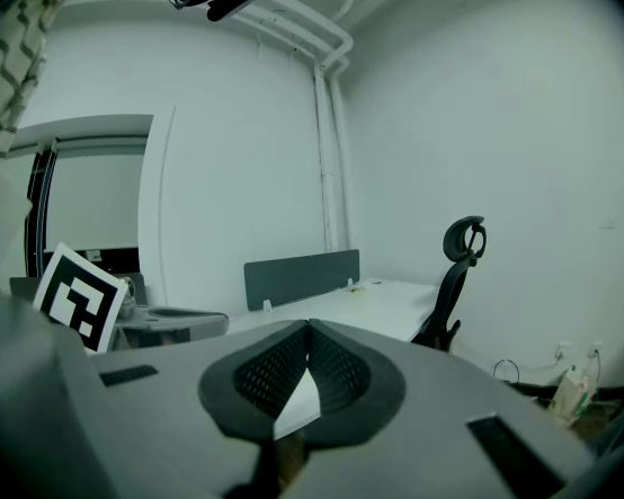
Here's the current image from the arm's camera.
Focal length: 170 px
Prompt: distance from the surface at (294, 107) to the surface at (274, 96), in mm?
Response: 175

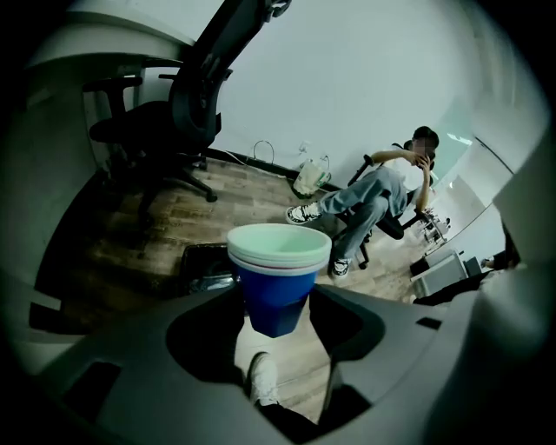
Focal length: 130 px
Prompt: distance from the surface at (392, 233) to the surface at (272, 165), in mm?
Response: 1138

